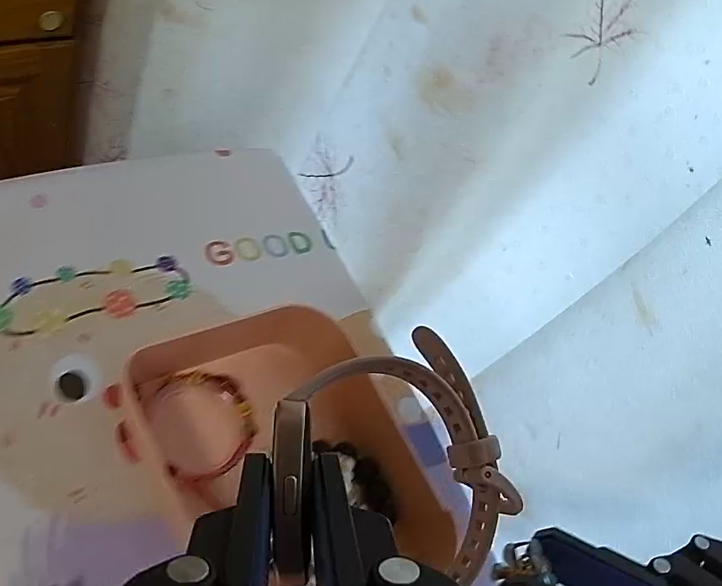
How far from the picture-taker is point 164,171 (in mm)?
364

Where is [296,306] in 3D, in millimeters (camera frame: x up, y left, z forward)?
(-8, 36, 292)

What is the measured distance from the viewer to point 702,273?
17.1 centimetres

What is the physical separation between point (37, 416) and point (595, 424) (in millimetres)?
287

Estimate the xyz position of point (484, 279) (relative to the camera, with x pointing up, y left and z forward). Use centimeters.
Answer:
(1.0, -8.8, 36.2)

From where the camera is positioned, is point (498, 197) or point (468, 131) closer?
point (468, 131)

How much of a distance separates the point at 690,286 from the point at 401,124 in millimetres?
184

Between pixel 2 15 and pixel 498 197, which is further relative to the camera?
pixel 2 15

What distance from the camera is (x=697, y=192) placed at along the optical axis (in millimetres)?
234

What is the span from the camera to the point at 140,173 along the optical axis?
35.2 centimetres

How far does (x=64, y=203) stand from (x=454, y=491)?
329 mm

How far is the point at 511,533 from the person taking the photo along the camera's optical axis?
0.301 metres

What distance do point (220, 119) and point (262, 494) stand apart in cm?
38.5

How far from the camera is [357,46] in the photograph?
1.067 feet

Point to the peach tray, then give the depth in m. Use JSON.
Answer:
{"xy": [200, 351], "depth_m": 0.274}

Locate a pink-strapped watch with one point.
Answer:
(462, 435)

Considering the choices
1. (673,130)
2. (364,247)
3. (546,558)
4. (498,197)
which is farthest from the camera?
(364,247)

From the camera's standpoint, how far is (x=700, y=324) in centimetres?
17.6

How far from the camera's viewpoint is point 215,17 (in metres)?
0.339
